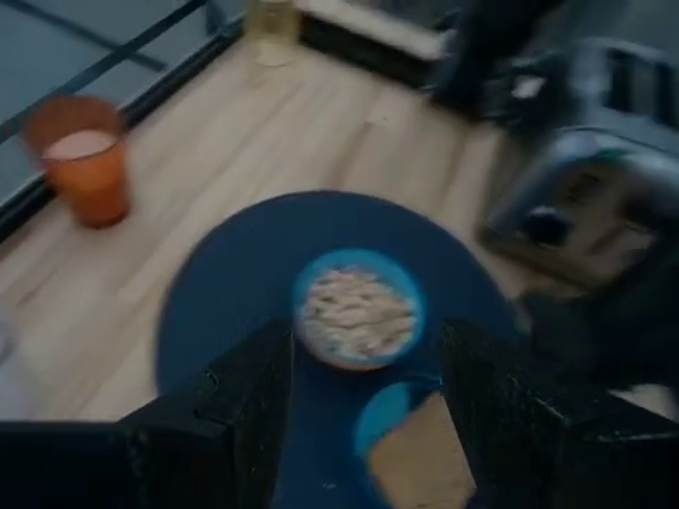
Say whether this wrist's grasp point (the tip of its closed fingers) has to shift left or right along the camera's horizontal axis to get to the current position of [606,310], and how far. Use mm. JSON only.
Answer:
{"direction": "right", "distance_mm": 166}

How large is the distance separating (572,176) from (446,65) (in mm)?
347

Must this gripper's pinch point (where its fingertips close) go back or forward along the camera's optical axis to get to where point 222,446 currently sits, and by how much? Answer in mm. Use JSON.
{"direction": "back", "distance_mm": 54}

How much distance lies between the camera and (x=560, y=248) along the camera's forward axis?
1.688ft

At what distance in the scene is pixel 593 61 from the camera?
52.0cm

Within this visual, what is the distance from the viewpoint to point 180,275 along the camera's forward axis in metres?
0.469

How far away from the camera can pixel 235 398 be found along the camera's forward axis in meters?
0.065

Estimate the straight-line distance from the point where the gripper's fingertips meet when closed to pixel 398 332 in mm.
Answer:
319

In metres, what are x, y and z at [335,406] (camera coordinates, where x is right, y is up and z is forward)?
(-0.004, -0.140, 0.420)

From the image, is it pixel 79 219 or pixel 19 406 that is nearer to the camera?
pixel 19 406

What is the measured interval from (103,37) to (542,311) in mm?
2308

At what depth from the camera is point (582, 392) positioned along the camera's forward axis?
0.225 ft

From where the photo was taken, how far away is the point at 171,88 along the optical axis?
62.6 cm

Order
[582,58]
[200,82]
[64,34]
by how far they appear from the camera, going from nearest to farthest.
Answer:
[582,58]
[200,82]
[64,34]

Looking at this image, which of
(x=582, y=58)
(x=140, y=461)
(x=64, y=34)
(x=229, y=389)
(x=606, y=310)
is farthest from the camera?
(x=64, y=34)

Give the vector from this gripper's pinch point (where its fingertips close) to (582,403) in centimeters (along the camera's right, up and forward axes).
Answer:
(2.7, -0.1, -4.4)

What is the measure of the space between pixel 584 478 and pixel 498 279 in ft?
1.686

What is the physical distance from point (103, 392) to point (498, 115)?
25.35 inches

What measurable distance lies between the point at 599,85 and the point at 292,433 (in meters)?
0.467

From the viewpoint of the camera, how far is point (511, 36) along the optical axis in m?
0.627

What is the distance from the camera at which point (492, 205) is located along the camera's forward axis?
55.5 centimetres

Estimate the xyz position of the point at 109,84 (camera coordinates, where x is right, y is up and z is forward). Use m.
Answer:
(-0.936, 0.693, 1.836)

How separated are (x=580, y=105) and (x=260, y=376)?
0.506m

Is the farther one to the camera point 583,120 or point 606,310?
point 583,120

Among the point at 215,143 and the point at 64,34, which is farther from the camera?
the point at 64,34

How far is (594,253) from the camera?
0.511 meters

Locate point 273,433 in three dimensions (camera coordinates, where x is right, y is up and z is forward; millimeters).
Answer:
(-12, -33, 84)
